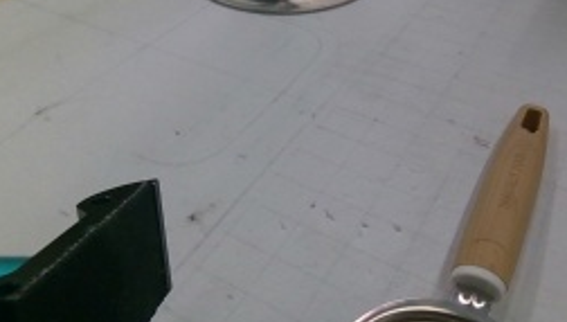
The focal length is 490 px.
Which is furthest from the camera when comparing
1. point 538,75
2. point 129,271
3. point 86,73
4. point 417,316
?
point 86,73

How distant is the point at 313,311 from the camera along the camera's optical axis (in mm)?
182

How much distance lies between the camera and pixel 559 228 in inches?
7.91

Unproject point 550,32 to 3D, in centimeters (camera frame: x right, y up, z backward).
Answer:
(18.2, 8.8, -31.6)

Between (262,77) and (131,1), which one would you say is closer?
(262,77)

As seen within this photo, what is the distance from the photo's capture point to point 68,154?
25.2 cm

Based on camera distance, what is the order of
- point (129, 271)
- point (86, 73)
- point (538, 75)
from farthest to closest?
point (86, 73)
point (538, 75)
point (129, 271)

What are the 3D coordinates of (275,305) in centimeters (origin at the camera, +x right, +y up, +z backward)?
(-0.3, -5.5, -18.5)

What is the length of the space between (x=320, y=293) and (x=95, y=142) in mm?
142

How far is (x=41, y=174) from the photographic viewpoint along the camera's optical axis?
24.3cm

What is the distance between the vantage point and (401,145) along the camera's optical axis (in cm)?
24.4

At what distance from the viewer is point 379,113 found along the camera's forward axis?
0.263 meters

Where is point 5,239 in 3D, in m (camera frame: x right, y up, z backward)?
(-0.114, -0.033, -0.216)

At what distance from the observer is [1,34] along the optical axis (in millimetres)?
338

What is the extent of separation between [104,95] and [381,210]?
6.66 inches

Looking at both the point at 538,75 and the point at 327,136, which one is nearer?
the point at 327,136

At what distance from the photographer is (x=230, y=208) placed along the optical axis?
0.221 meters

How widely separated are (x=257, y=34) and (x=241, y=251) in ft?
0.559

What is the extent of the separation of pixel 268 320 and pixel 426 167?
0.349 feet

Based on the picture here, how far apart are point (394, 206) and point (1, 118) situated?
0.689 ft

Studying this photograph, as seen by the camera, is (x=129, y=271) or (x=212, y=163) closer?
(x=129, y=271)

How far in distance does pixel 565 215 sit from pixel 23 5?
369mm

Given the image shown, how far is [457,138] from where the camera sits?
0.245 m
